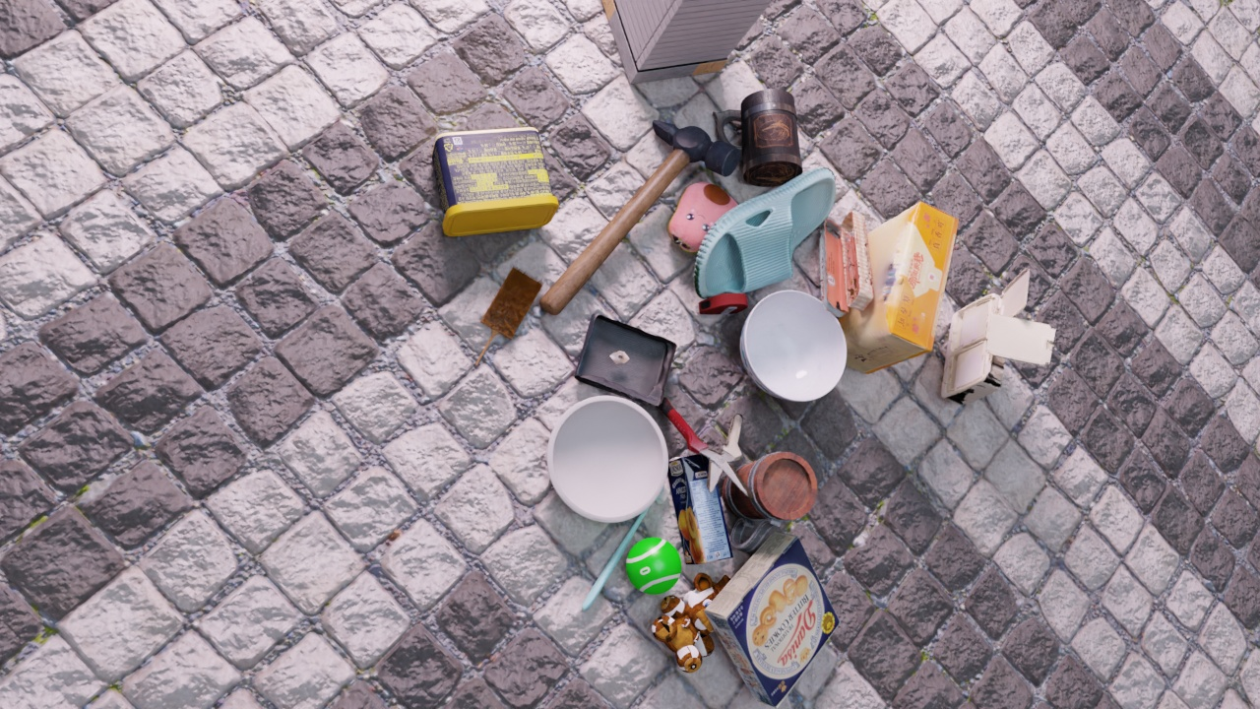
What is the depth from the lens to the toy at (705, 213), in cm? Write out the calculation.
Edges: (721, 186), (674, 242)
Real span across the line of sight: about 9.6 cm
Span in the image = sqrt((721 - 674)^2 + (242 - 186)^2) = 73 px
Focal length: about 900 px
Distance = focal length * real span / span in the image = 900 * 9.6 / 73 = 118.4 cm
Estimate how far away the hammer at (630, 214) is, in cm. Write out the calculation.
Edges: (539, 305), (736, 146)
Real span across the line of sight: about 32.2 cm
Span in the image = sqrt((736 - 539)^2 + (305 - 146)^2) = 253 px
Distance = focal length * real span / span in the image = 900 * 32.2 / 253 = 114.5 cm
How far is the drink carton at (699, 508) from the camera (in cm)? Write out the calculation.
Edges: (687, 455), (710, 562)
Real span across the line of sight: about 13.2 cm
Span in the image = sqrt((710 - 687)^2 + (562 - 455)^2) = 109 px
Distance = focal length * real span / span in the image = 900 * 13.2 / 109 = 109.0 cm
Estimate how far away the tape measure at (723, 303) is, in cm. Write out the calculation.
Edges: (698, 305), (748, 301)
Real span across the line of sight: about 6.5 cm
Span in the image = sqrt((748 - 698)^2 + (305 - 301)^2) = 50 px
Distance = focal length * real span / span in the image = 900 * 6.5 / 50 = 117.0 cm
